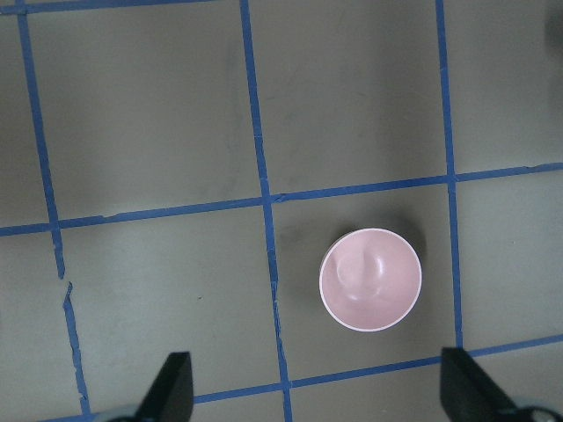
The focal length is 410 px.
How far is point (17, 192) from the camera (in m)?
0.455
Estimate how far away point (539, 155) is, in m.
0.527
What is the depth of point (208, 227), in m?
0.484
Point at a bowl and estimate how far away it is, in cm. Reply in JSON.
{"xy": [369, 279], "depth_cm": 51.2}
